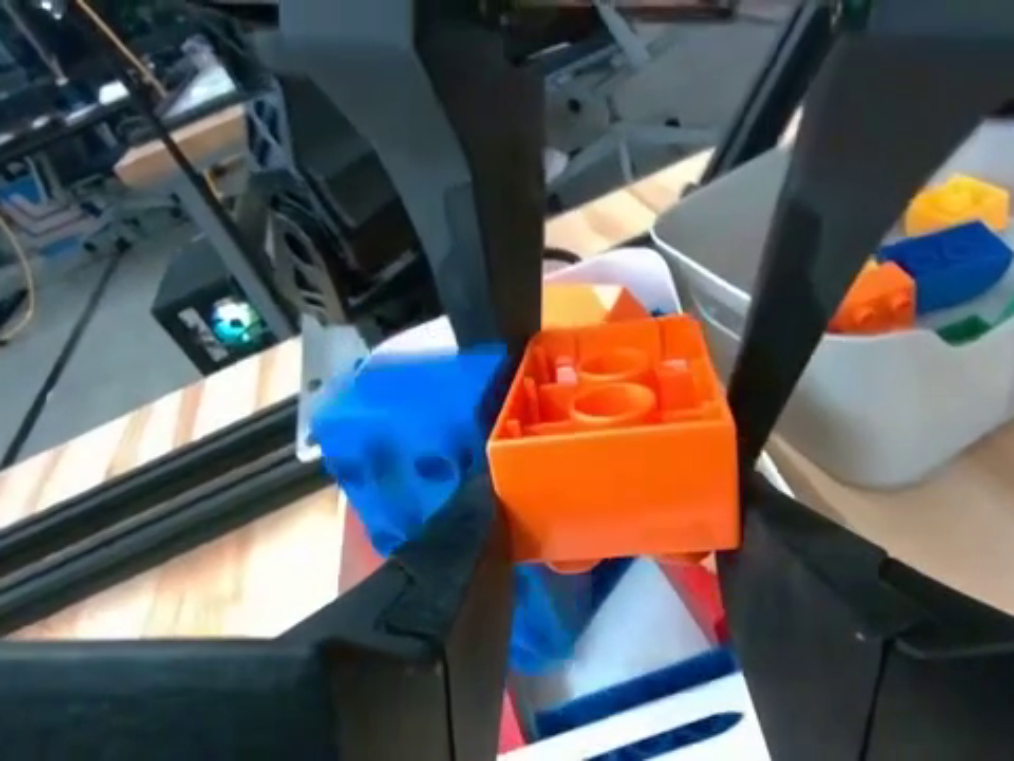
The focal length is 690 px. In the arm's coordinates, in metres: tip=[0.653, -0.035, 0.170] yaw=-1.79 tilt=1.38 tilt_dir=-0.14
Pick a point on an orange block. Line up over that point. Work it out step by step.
Orange block: at (617, 432)
Going straight down, the gripper lands at: (610, 506)
Gap right in the image ≈ 0.007 m
Gap up in the image ≈ -0.011 m (measured in the arm's xy plane; from this camera angle, the point appears above the landing spot)
Image right, in the arm's axes = (cos(yaw), sin(yaw)) = (cos(-1.79), sin(-1.79)) = (-0.217, -0.976)
Image up, in the arm's axes = (-sin(yaw), cos(yaw)) = (0.976, -0.217)
Move = gap right × image right + gap up × image up = 0.007 × (-0.217, -0.976) + (-0.011) × (0.976, -0.217) = (-0.012, -0.004) m
New position = tip + move = (0.653, -0.035) + (-0.012, -0.004) = (0.641, -0.039) m
Distance to move = √((-0.012)² + (-0.004)²) = 0.013 m
Lined up before moving (within 0.02 m)? 0.013 < 0.02, so yes
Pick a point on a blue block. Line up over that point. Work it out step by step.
Blue block: at (402, 432)
Going straight down, the gripper lands at: (610, 506)
Gap right in the image ≈ -0.027 m
Gap up in the image ≈ 0.006 m
Image right, in the arm's axes = (cos(yaw), sin(yaw)) = (cos(-1.79), sin(-1.79)) = (-0.217, -0.976)
Image up, in the arm's axes = (-sin(yaw), cos(yaw)) = (0.976, -0.217)
Move = gap right × image right + gap up × image up = -0.027 × (-0.217, -0.976) + 0.006 × (0.976, -0.217) = (0.012, 0.025) m
New position = tip + move = (0.653, -0.035) + (0.012, 0.025) = (0.665, -0.010) m
Distance to move = √(0.012² + 0.025²) = 0.028 m
Lined up before moving (within 0.02 m)? 0.028 ≥ 0.02, so no
